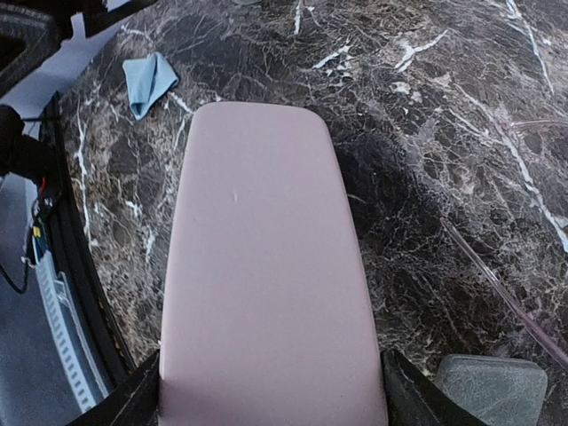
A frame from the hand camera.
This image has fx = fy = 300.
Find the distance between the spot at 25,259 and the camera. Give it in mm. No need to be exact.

356

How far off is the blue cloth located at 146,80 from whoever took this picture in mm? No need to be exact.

322

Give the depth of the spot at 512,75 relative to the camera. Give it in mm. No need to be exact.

175

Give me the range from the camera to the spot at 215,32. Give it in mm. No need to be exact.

315

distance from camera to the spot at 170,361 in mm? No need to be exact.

74

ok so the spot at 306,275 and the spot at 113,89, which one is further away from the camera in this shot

spot at 113,89

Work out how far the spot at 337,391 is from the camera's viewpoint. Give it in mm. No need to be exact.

74

